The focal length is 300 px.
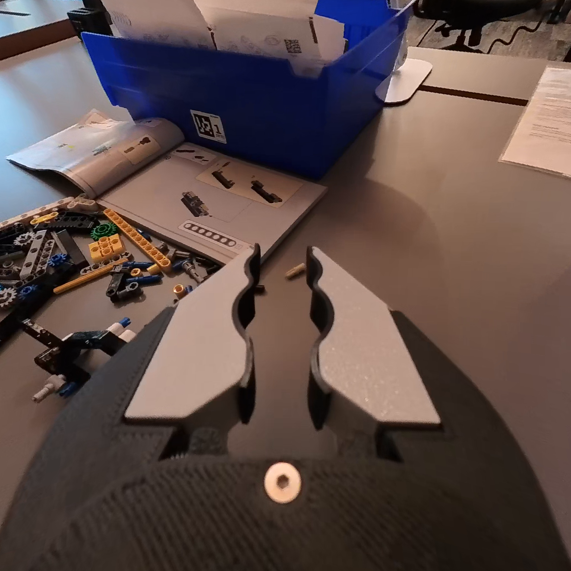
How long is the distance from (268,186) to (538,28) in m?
3.897

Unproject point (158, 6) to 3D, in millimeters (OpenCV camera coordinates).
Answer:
(-102, -223, 229)

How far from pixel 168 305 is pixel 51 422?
0.090 meters

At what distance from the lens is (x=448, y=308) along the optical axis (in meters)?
0.201

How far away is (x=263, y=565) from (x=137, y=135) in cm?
37.1

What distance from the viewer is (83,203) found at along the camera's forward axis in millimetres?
279

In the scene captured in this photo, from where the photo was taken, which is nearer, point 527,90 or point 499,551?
point 499,551

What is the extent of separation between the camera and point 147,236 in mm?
255

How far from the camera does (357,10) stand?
330mm

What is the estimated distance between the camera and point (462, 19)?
168.3 centimetres

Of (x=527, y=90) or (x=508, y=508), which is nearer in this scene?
(x=508, y=508)

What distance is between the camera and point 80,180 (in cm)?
27.3

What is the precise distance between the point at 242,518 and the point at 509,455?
51 mm

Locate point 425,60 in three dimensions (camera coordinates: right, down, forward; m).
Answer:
(0.217, -0.354, 0.457)

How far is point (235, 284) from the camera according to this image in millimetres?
104

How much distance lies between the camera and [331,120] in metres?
0.249

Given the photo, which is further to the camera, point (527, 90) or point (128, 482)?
point (527, 90)

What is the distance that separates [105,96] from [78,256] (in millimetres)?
358

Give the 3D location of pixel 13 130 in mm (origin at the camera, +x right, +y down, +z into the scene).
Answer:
(-371, -213, 397)

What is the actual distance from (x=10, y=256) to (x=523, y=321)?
379 mm

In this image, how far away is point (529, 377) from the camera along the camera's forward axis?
17.3cm
